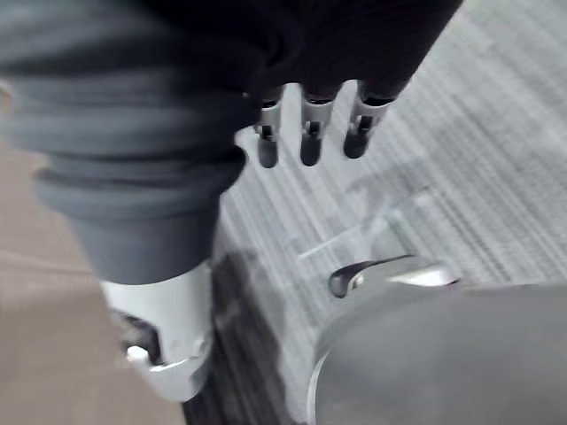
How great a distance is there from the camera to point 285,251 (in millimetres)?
630

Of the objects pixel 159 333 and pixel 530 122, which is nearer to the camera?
pixel 159 333

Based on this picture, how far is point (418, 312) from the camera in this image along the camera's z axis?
0.480 feet

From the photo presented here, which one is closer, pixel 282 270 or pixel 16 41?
pixel 16 41

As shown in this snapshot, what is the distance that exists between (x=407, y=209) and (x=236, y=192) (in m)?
0.41

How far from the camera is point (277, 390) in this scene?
0.56m

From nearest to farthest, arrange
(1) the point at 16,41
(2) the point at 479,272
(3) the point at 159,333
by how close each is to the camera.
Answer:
(1) the point at 16,41, (3) the point at 159,333, (2) the point at 479,272

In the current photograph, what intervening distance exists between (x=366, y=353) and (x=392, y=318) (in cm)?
2.7

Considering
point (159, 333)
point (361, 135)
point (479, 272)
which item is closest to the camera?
point (159, 333)

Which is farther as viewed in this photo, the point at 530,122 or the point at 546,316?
the point at 530,122

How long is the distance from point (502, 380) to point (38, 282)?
17.35 inches

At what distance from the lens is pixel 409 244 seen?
1.810 feet

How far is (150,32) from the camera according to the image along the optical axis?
0.03 meters

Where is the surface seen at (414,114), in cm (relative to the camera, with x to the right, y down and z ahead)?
(31.3, -24.6, 60.9)

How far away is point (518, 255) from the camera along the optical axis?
49.4 cm

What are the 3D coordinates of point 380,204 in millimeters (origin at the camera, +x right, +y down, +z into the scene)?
(228, -40, 588)

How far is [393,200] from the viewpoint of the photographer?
58.1 centimetres

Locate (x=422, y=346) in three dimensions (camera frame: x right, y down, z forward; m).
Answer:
(0.071, 0.060, 0.129)

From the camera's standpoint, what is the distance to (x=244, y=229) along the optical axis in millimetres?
677

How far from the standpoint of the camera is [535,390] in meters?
0.10

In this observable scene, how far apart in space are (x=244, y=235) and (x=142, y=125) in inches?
25.17

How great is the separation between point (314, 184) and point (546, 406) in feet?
1.87

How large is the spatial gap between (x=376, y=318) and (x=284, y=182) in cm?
54.0
